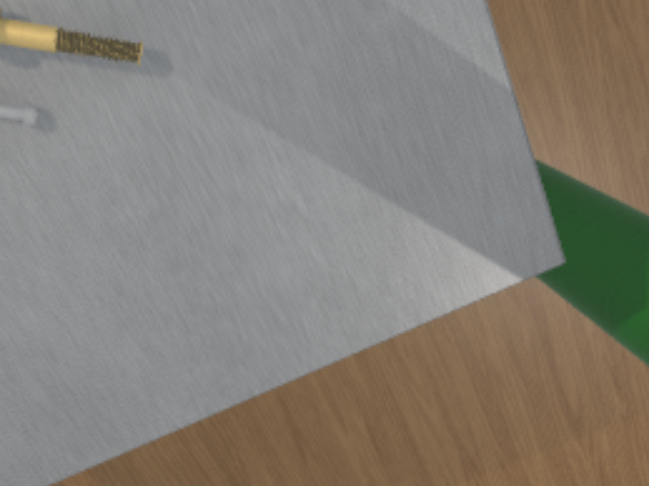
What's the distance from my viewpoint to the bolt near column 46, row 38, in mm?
Roughly 273mm.
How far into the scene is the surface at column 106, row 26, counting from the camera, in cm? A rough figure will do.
About 29cm.
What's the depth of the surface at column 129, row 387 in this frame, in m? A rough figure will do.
It's about 0.35m away.
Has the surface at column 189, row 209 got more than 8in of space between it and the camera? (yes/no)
yes
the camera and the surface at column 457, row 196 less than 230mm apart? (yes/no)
no
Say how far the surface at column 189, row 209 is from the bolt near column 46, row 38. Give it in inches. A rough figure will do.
About 4in.
